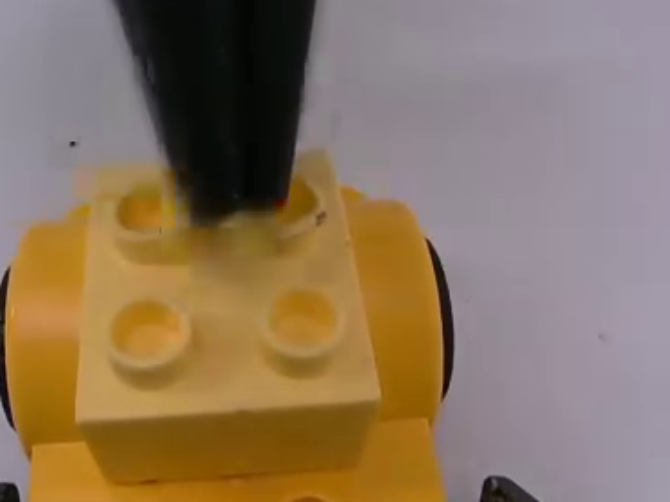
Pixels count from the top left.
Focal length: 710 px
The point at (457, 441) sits four inches from the camera.
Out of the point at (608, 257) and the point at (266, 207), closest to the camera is the point at (266, 207).
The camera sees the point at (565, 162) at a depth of six inches.
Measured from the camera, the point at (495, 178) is six inches away.
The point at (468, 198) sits six inches from the camera.
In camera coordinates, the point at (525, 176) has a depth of six inches.
